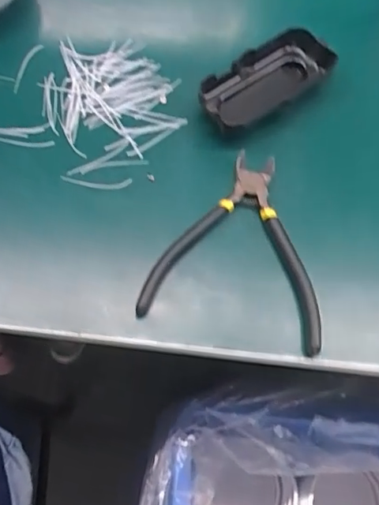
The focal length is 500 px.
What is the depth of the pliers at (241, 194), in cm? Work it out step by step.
Opposite edges: (240, 152), (314, 356)
True size across the line of sight ~ 15.4 cm
Apparent size = sqrt((314 - 240)**2 + (356 - 152)**2) = 217 px
Distance = focal length * true size / apparent size = 500 * 15.4 / 217 = 35.5 cm
